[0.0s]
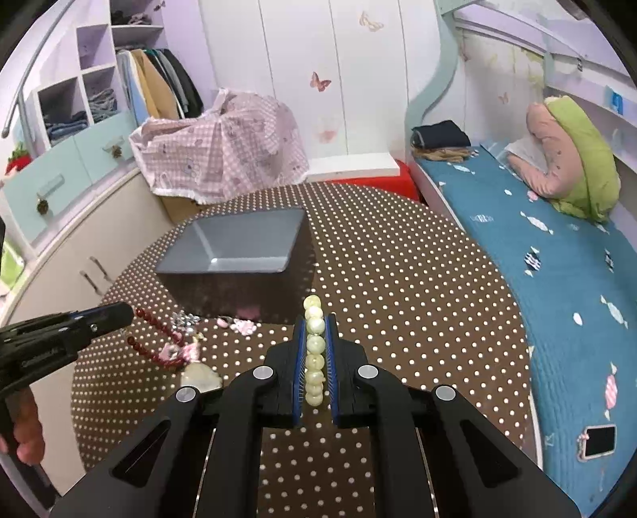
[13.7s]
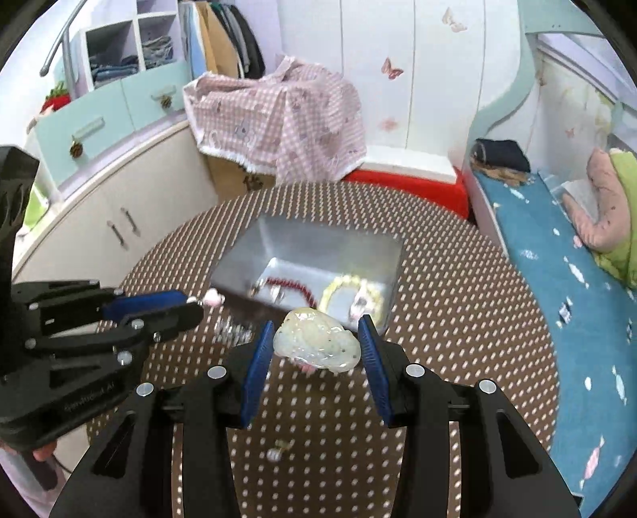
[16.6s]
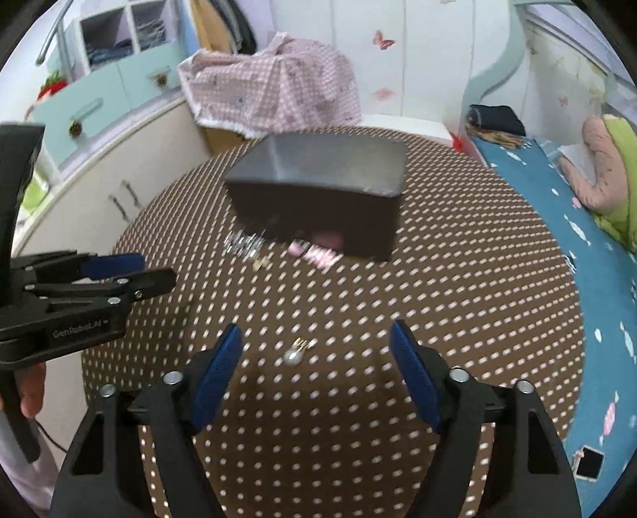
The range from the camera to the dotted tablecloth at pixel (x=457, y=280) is 7 inches.
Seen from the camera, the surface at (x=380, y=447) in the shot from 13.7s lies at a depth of 6 inches.
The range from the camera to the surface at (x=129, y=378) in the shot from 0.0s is 8 inches.
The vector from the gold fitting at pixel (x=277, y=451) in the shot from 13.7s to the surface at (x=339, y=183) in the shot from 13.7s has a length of 16 inches.
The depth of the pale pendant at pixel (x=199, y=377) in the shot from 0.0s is 7 inches.
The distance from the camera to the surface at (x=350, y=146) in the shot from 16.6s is 8 inches.
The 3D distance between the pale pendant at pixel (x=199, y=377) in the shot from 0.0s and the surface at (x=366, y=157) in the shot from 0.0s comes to 60 inches.
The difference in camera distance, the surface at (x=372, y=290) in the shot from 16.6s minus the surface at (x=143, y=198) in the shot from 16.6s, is -21 inches.
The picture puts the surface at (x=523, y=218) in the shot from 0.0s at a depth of 29 inches.
